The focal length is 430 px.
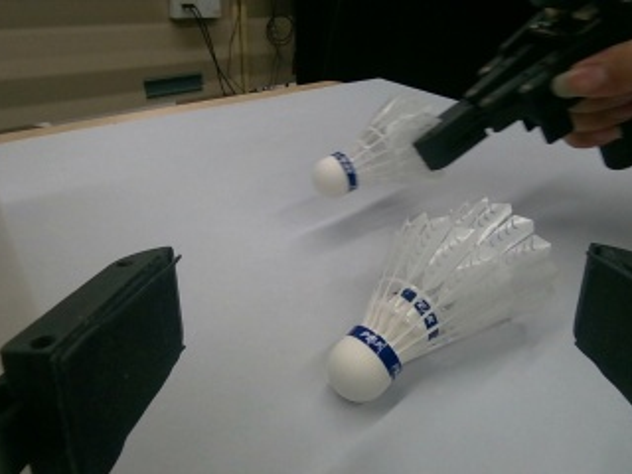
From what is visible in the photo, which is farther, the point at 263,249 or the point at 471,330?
the point at 263,249

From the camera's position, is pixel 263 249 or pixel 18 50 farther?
pixel 18 50

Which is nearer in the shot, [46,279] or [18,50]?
[46,279]

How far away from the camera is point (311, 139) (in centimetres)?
42.8

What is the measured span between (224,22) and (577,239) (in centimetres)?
153.8

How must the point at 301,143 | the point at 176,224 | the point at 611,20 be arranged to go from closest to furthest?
1. the point at 611,20
2. the point at 176,224
3. the point at 301,143

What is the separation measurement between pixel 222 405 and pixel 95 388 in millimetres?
118

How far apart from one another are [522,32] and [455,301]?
195 mm

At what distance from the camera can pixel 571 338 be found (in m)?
0.207

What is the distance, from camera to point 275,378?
18.4cm

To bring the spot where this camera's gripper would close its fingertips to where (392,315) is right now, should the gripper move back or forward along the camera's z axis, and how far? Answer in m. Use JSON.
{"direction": "forward", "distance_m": 0.055}

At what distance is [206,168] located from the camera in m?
0.361

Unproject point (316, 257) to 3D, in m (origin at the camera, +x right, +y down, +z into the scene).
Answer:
(0.001, 0.013, 0.260)

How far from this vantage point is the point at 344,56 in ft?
4.835

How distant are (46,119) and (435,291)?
147.5cm

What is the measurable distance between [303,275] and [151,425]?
0.360 ft

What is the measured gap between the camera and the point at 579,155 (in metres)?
0.423

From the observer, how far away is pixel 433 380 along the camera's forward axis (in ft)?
0.607

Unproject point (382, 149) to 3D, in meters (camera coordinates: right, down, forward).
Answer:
(0.041, -0.055, 0.265)

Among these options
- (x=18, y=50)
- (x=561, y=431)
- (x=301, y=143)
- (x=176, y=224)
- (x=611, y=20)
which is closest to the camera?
(x=561, y=431)

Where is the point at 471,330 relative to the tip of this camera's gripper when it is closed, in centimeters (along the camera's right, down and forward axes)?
(5.0, 3.3, 6.3)

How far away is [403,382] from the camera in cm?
18.3

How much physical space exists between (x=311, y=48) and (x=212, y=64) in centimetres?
37.1

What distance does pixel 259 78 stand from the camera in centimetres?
172.2

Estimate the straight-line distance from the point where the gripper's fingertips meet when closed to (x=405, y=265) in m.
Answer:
0.074

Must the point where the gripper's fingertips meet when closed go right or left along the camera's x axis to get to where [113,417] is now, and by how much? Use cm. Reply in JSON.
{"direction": "left", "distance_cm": 4.6}

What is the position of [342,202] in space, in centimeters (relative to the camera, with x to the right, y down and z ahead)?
(2.0, -2.6, 32.2)
